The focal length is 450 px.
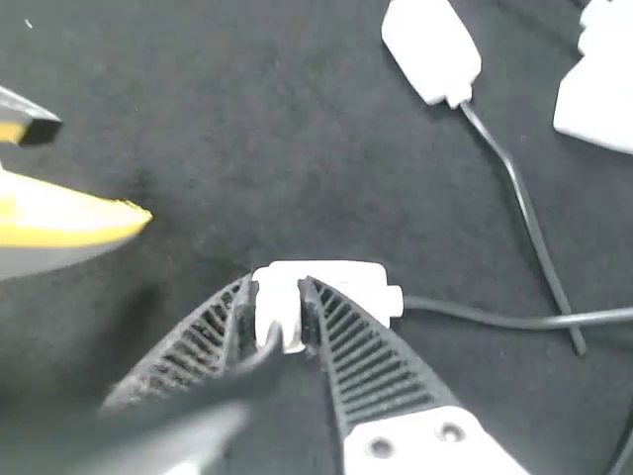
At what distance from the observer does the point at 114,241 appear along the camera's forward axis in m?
0.152

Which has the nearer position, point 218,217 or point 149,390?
point 149,390

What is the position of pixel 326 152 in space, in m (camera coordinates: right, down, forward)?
(0.008, -0.039, 0.222)

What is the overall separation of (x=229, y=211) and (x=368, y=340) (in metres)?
0.123

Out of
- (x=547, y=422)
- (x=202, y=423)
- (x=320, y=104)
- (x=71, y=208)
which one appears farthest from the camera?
(x=320, y=104)

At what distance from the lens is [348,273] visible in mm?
185

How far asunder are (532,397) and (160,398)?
0.162 meters

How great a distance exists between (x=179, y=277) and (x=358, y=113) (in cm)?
12.0

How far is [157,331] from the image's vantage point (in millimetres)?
191

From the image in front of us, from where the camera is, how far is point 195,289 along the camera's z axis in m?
0.197

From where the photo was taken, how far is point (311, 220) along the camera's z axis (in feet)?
0.687

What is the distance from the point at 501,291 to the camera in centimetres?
20.1

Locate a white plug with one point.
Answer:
[342, 289]

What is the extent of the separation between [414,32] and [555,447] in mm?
196

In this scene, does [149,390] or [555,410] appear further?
[555,410]

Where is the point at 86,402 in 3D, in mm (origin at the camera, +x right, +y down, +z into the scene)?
(-90, 69, 181)

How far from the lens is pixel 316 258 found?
0.203 metres

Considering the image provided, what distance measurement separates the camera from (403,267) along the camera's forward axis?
0.204 metres
